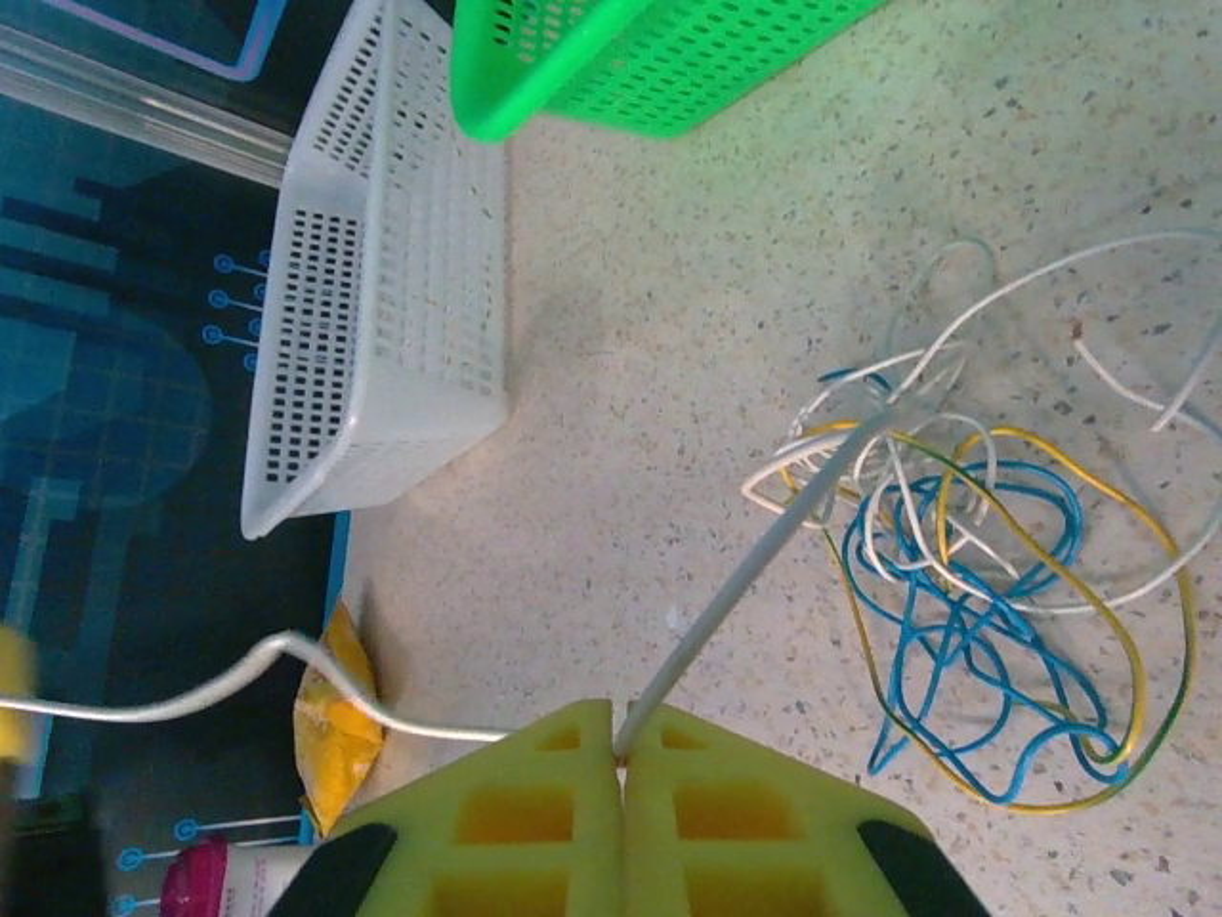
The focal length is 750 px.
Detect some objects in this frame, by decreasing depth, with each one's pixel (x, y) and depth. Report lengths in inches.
yellow packet: [337, 746], 20.3 in
white plastic basket: [380, 356], 14.7 in
green plastic basket: [646, 67], 11.2 in
white cable: [988, 442], 8.2 in
blue cable: [959, 627], 8.1 in

